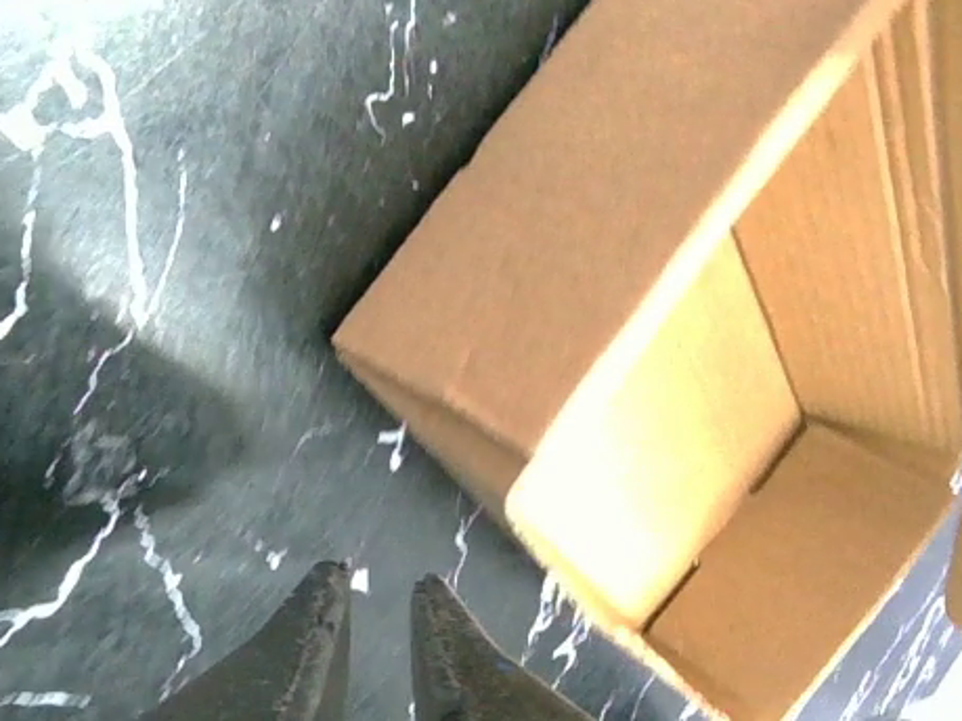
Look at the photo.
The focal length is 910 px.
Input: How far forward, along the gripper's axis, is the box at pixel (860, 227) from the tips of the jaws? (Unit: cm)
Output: 8.5 centimetres
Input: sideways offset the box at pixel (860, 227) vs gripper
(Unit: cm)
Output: right 10.4 centimetres
